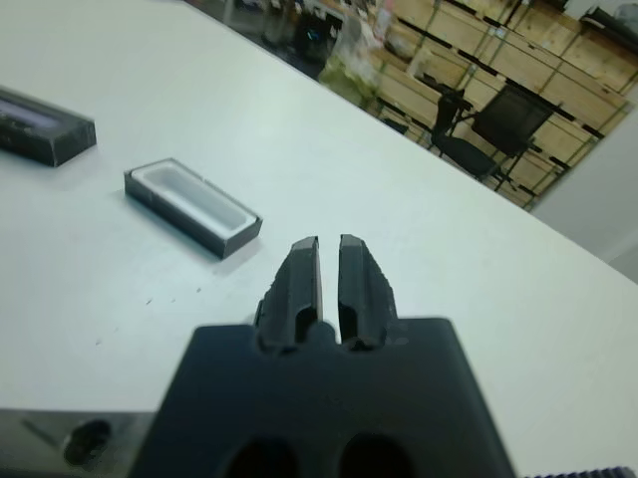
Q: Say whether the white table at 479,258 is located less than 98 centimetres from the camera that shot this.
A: yes
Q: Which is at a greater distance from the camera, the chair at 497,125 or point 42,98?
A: Comparing the chair at 497,125 with point 42,98, the object at greater depth is the chair at 497,125.
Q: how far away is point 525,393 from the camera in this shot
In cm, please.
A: Point 525,393 is at a depth of 27.1 centimetres.
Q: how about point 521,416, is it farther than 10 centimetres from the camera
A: yes
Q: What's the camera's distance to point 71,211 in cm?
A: In camera coordinates, point 71,211 has a depth of 21.8 centimetres.
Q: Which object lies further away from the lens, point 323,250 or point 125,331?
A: Given point 323,250 and point 125,331, the farther one from the lens is point 323,250.
